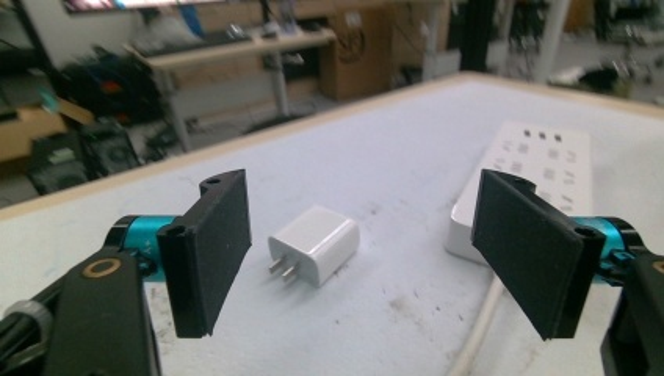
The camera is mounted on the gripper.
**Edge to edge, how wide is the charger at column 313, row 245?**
Just about 0.060 m.

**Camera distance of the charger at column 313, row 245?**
Looks like 0.228 m.

